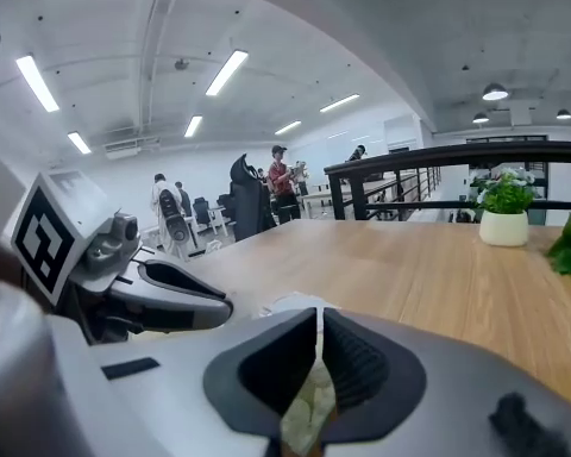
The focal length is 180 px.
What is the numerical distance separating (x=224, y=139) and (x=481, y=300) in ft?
22.021

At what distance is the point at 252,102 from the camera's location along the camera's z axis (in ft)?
15.112

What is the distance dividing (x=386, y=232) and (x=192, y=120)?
182.89 inches

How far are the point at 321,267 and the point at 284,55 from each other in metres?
4.299

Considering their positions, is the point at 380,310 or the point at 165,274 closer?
the point at 165,274

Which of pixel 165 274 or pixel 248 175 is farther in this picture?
pixel 248 175

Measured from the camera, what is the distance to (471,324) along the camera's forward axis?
142mm

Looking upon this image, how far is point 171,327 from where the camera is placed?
0.125m

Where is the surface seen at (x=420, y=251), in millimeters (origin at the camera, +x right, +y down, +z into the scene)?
(317, 59, 350)

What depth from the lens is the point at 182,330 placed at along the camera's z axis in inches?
5.19

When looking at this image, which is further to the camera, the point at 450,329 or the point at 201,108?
the point at 201,108

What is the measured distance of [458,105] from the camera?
128.89 inches

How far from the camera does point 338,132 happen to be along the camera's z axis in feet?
16.744

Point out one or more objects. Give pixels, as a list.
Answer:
- pack (308, 407)

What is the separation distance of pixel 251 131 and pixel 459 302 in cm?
710.7

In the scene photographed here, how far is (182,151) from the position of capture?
16.742 ft

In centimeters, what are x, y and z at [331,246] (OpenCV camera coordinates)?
(13.7, 5.7, 52.9)

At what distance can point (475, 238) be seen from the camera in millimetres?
308
